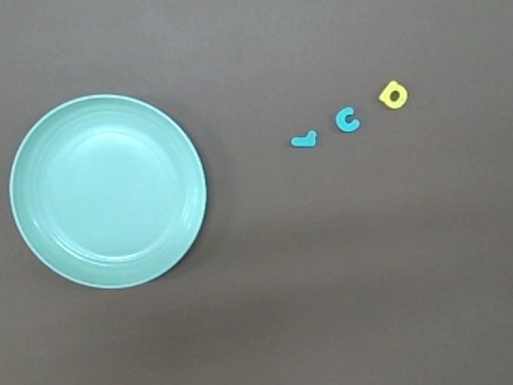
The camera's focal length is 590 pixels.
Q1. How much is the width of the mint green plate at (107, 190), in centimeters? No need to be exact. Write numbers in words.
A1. Twenty centimetres.

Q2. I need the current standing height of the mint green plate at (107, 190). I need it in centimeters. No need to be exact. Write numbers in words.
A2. Two centimetres.

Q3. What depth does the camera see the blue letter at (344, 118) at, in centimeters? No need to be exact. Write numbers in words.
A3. Sixty-one centimetres.

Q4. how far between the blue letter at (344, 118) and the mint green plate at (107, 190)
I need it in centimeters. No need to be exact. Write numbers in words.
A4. Twenty-six centimetres.

